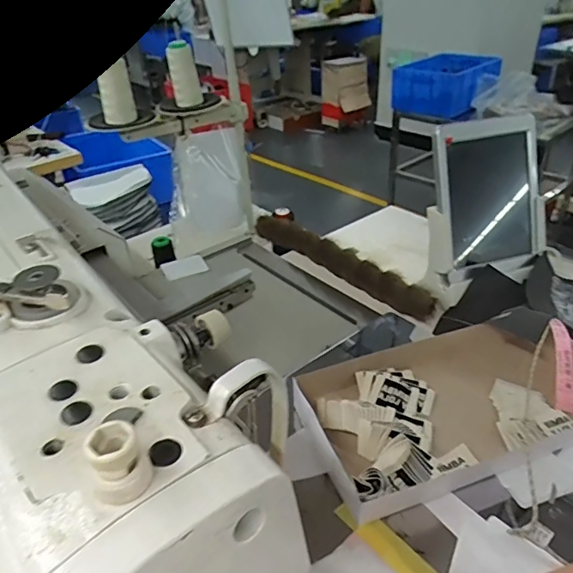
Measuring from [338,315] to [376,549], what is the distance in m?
0.328

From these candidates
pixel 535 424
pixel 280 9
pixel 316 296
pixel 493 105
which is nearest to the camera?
pixel 535 424

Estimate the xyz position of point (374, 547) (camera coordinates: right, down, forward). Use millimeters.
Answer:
(72, 214, 408)

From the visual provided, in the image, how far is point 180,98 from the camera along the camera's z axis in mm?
889

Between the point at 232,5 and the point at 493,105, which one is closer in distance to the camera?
the point at 232,5

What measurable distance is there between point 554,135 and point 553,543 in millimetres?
2199

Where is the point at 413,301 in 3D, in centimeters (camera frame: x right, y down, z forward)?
(17.1, 2.0, 67.0)

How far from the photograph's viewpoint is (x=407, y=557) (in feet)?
1.321

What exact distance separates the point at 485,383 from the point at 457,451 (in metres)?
0.112

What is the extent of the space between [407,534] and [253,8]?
2.663 feet

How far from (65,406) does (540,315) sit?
55.9 cm

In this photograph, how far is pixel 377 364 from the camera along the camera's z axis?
21.81 inches

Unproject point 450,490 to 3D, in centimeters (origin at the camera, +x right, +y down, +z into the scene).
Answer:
(14.8, 18.4, 45.1)

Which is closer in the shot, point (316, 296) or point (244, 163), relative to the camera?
point (316, 296)

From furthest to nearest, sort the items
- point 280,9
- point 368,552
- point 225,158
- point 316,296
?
point 225,158 > point 280,9 > point 316,296 > point 368,552

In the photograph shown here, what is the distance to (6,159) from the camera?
5.372ft

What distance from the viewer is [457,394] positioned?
54.8 cm

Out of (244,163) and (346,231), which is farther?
(244,163)

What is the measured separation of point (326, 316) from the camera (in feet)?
2.299

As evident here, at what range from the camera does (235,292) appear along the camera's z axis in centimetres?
63.8

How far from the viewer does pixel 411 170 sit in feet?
8.216

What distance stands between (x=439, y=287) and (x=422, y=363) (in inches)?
6.24

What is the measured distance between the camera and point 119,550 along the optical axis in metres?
0.158
